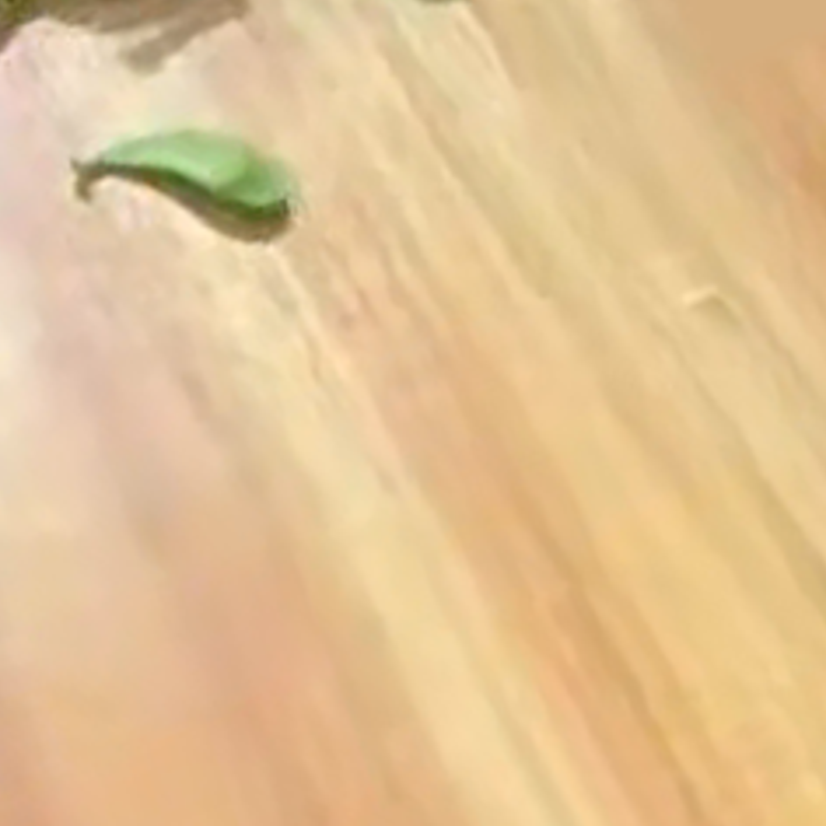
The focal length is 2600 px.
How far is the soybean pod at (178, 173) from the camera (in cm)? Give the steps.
Edges: (75, 160), (295, 212)
Real size ≈ 3.5 cm
Size in pixels = √((295 - 75)² + (212 - 160)²) = 226 px
Distance from the camera = focal length × real size / size in pixels = 2600 × 3.5 / 226 = 40.3 cm
